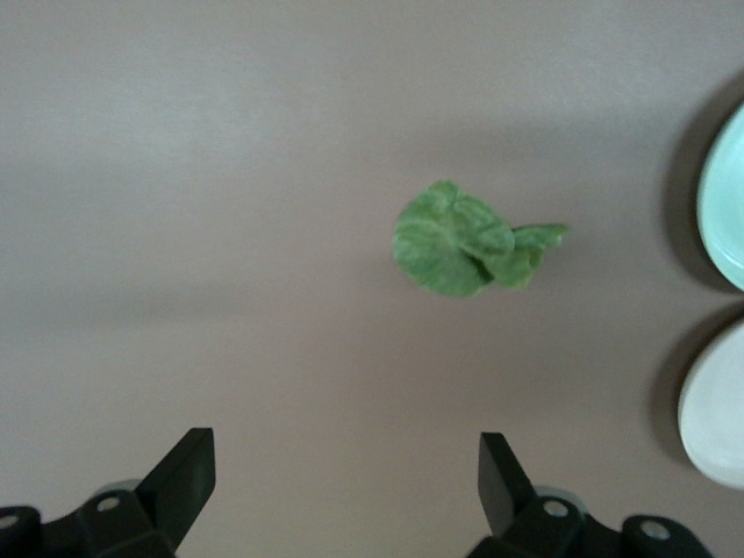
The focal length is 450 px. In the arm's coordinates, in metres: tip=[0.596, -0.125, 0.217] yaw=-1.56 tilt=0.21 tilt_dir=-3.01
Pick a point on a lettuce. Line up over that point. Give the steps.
Lettuce: pixel (445, 244)
Spot straight below the gripper: (356, 277)
Gap right in the picture ≈ 0.076 m
Gap up in the picture ≈ 0.027 m
Picture right, in the arm's axes = (cos(yaw), sin(yaw)) = (cos(-1.56), sin(-1.56)) = (0.011, -1.000)
Picture up, in the arm's axes = (-sin(yaw), cos(yaw)) = (1.000, 0.011)
Move = gap right * picture right + gap up * picture up = 0.076 * (0.011, -1.000) + 0.027 * (1.000, 0.011) = (0.028, -0.076) m
Goal = tip + move = (0.596, -0.125) + (0.028, -0.076) = (0.624, -0.201) m
Distance to move = sqrt(0.028^2 + (-0.076)^2) = 0.081 m
Lined up already (within 0.02 m)? 0.081 >= 0.02, so no
